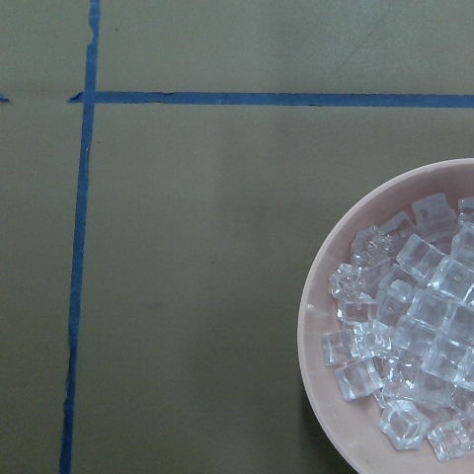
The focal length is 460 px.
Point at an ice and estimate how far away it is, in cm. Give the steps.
Pixel: (404, 424)
Edges: (381, 416), (425, 434)
Apparent span = sqrt((425 - 381)**2 + (434 - 416)**2) = 48 px
Real span ~ 3.1 cm
Distance = focal length * real span / apparent span = 460 * 3.1 / 48 = 29.7 cm
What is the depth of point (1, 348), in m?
0.388
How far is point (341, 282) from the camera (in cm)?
30.9
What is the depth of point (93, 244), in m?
0.382
